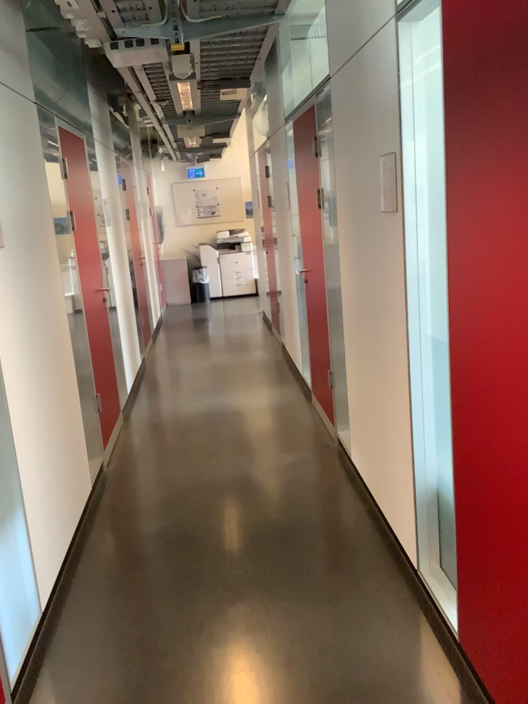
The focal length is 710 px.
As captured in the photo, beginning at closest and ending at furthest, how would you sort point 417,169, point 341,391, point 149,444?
point 417,169
point 341,391
point 149,444

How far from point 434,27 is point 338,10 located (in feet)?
2.44

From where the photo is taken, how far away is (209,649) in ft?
8.40

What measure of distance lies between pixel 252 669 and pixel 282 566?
69cm

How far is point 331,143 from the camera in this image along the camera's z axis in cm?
335

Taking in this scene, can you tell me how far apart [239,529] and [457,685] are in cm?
142

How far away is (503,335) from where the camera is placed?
5.78ft

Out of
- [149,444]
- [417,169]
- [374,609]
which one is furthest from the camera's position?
[149,444]

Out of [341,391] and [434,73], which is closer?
[434,73]

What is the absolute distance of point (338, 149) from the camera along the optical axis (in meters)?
3.28

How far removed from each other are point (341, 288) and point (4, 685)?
92.8 inches

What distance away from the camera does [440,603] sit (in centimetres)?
250

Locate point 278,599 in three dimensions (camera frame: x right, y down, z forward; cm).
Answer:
(6, 100, 285)

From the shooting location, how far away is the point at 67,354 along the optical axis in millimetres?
3757

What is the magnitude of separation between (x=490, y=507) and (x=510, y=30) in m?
1.21

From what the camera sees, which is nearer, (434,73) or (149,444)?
(434,73)

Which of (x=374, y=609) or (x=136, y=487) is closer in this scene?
(x=374, y=609)

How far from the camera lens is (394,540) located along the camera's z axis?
10.5 ft

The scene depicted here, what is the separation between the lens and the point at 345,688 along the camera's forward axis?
2318 millimetres

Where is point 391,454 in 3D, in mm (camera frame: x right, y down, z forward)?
(562, 451, 3141)

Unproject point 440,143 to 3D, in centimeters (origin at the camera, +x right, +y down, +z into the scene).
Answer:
(53, -62, 213)

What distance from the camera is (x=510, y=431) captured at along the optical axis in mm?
1787

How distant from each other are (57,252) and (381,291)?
69.2 inches
